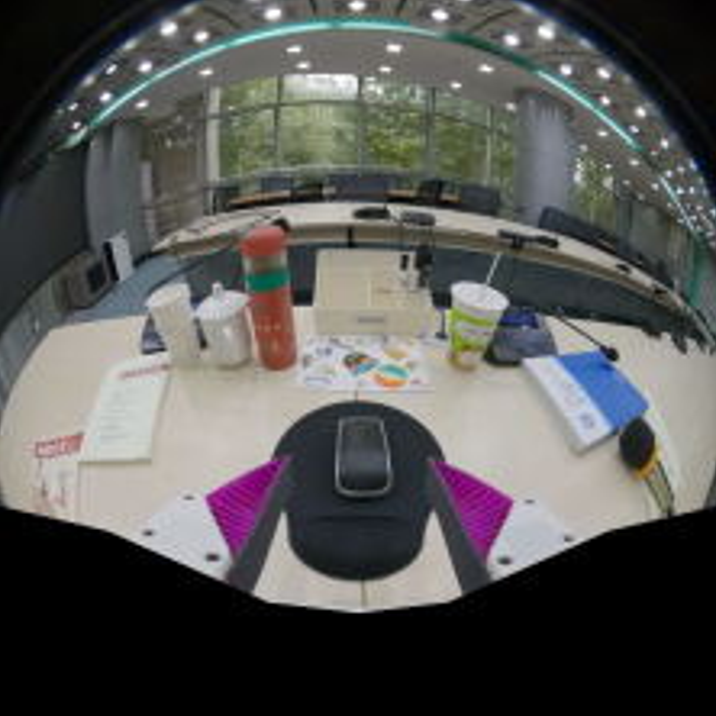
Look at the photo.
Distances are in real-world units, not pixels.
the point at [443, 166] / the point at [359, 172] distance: 1.6m
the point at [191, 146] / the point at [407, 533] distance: 5.7m
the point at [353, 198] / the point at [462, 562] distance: 2.7m
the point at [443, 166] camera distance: 4.2m
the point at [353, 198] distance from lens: 2.3m
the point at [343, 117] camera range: 3.5m
